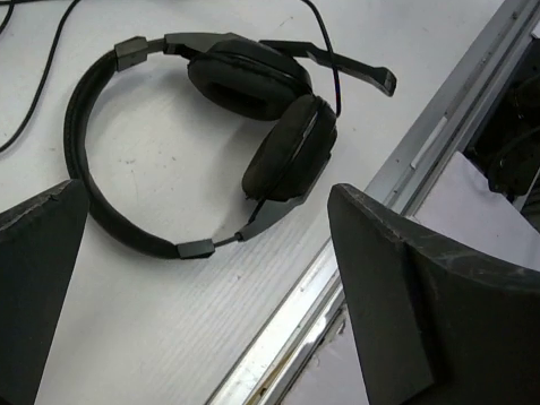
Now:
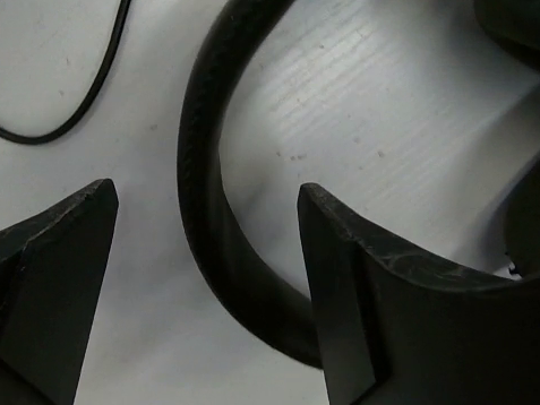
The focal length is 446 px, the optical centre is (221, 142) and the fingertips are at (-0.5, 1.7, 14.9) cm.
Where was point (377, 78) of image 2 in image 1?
[164, 123]
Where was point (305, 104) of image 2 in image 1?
[130, 136]
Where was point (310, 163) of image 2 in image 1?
[137, 164]
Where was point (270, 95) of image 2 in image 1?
[112, 132]
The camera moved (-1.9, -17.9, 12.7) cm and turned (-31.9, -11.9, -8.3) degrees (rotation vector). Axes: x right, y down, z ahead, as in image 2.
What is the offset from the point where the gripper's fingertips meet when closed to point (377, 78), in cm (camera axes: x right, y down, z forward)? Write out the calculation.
Match in image 1: (164, 123)
Lens distortion: small
Corrected for the turn = (164, 123) rotated by (31.9, 11.9, 8.3) degrees = (282, -165)
Parallax in y = -165 - 78 = -243 px
Pixels from centre = -165 - 142 = -307 px
Depth = (focal length * move down - pixels from centre * move ahead) / parallax = (446 * (-17.9) - (-307) * 12.7) / (-243) = (-7983.4 - (-3898.9)) / (-243) = -4084.5 / (-243) = 16.8 cm
Right of the camera = (x - centre x) * depth / focal length = (377 - 221) * 16.8 / 446 = 5.9 cm
Down from the camera = (y - centre y) * depth / focal length = (78 - 142) * 16.8 / 446 = -2.4 cm
Offset = (right, down, depth) - fingertips = (5.9, -2.4, 16.8) - (-0.5, 1.7, 14.9) = (6.4, -4.1, 1.9) cm
Between the fingers? no
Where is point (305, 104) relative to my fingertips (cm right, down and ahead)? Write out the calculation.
Match in image 1: (130, 136)
Lens distortion: small
Corrected for the turn = (130, 136) rotated by (31.9, 11.9, 8.3) degrees = (241, -150)
Parallax in y = -150 - 104 = -254 px
Pixels from centre = -150 - 142 = -292 px
Depth = (focal length * move down - pixels from centre * move ahead) / parallax = (446 * (-17.9) - (-292) * 12.7) / (-254) = (-7983.4 - (-3708.4)) / (-254) = -4275 / (-254) = 16.8 cm
Right of the camera = (x - centre x) * depth / focal length = (305 - 221) * 16.8 / 446 = 3.2 cm
Down from the camera = (y - centre y) * depth / focal length = (104 - 142) * 16.8 / 446 = -1.4 cm
Offset = (right, down, depth) - fingertips = (3.2, -1.4, 16.8) - (-0.5, 1.7, 14.9) = (3.7, -3.1, 1.9) cm
Between the fingers? no
